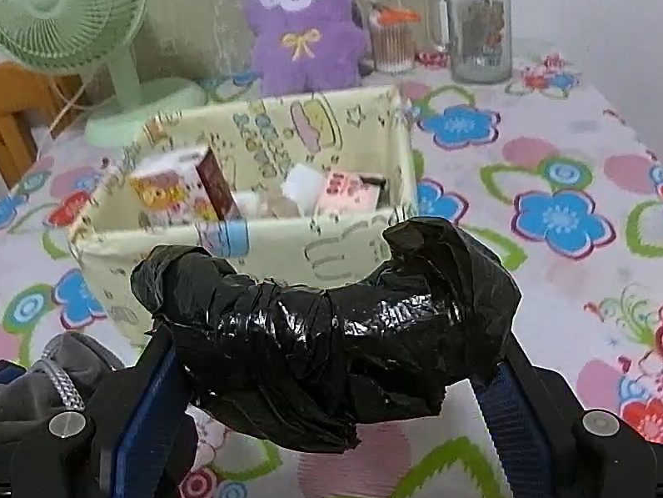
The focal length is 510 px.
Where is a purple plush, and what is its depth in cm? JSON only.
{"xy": [306, 24], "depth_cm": 58.0}
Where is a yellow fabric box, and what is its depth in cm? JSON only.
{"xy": [337, 248], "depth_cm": 25.5}
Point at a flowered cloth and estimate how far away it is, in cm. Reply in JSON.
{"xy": [587, 286], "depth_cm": 30.9}
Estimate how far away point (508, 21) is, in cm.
54.1
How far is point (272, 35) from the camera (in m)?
0.59
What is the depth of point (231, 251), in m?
0.26
